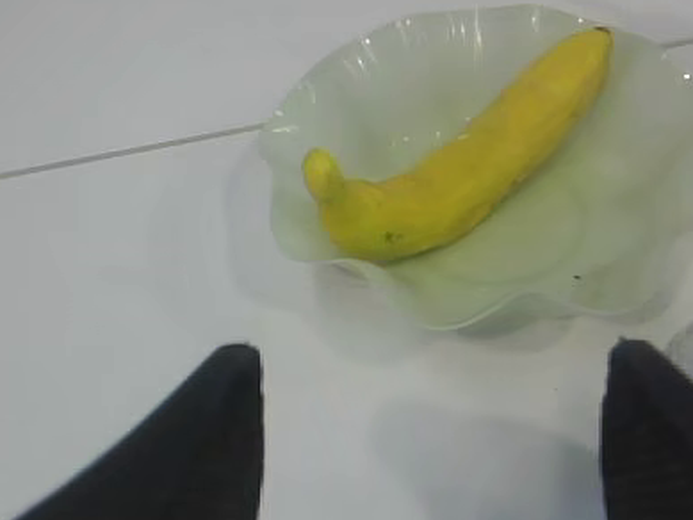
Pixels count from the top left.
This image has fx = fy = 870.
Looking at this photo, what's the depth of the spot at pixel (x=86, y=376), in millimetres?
403mm.
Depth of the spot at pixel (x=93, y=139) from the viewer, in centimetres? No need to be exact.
51cm.
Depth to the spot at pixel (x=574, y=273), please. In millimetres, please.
403mm.
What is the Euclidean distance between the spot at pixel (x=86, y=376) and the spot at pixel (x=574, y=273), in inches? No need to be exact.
9in.
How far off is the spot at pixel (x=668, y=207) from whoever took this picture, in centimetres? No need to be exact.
39cm.
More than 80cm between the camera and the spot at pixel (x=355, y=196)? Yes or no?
No.
